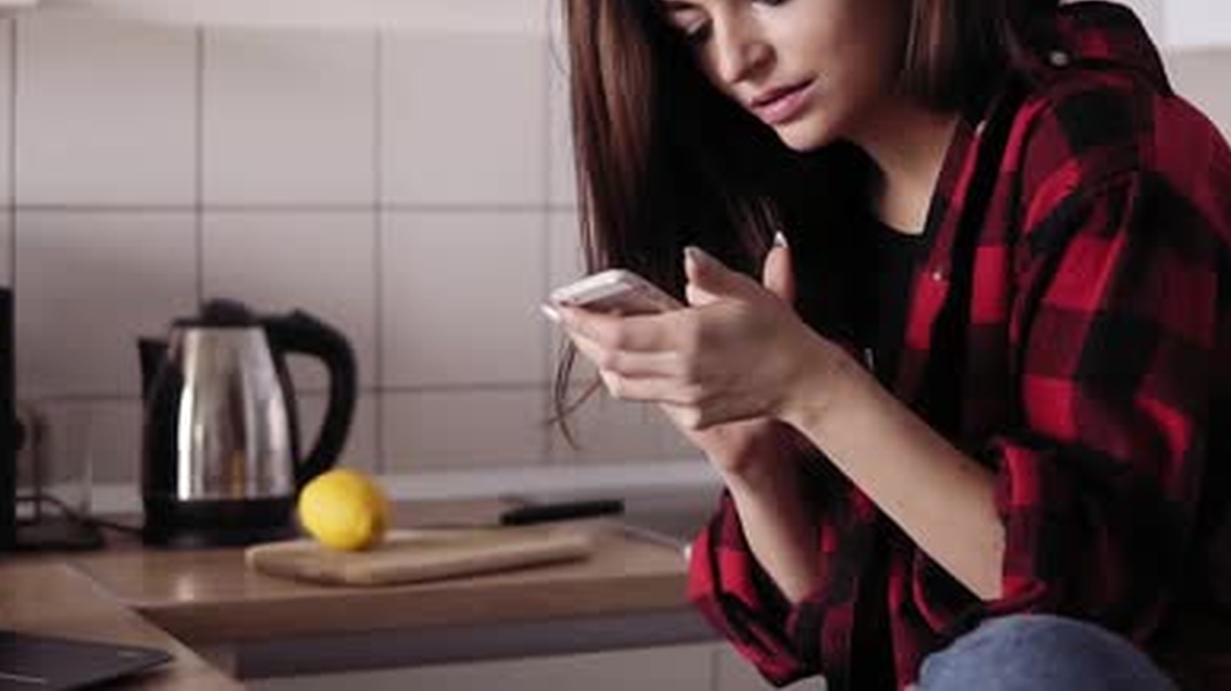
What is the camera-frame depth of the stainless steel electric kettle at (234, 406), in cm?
231.2
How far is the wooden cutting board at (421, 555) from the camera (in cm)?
214.8
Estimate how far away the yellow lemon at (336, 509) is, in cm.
218.9
